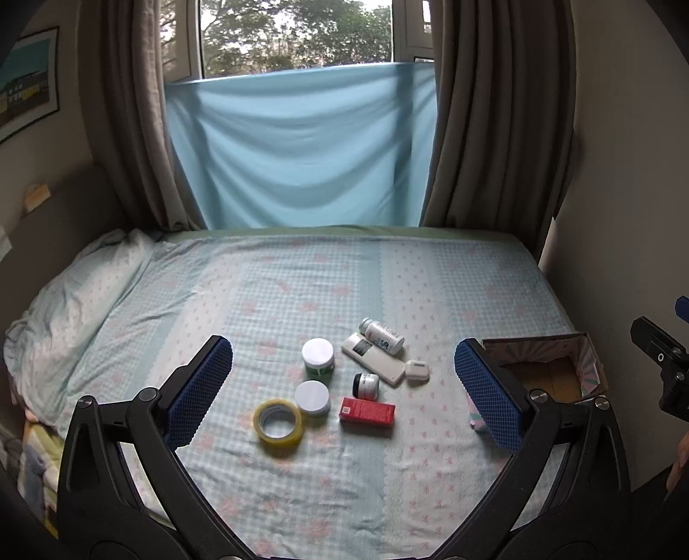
**Question:** ok so point <359, 305> and the red box at <367, 412>, which one is further away from the camera in this shot
**Answer:** point <359, 305>

**Question:** does the camera sit more than 40 centimeters from the white earbud case at <417, 369>
**Answer:** yes

**Question:** Would the yellow tape roll at <279, 421> be farther from the viewpoint than the blue sheet at <302, 147>?
**Answer:** no

**Question:** Please determine how far apart the yellow tape roll at <279, 421> and the white bottle at <381, 335> are.
**Answer:** around 29.6 centimeters

**Question:** From the blue sheet at <302, 147>, how far is the white earbud case at <417, 369>?
**Answer:** around 95.3 centimeters

**Question:** depth from camera for the white remote at <373, 359>
**Answer:** around 56.3 centimeters

**Question:** Please identify which of the small dark jar at <366, 384> and the white bottle at <381, 335> is nearest the camera.
**Answer:** the small dark jar

**Question:** Roughly how far is the white remote at <373, 359> from the small dark jar at <366, 384> in the actual scene?
**Answer:** around 8.8 centimeters

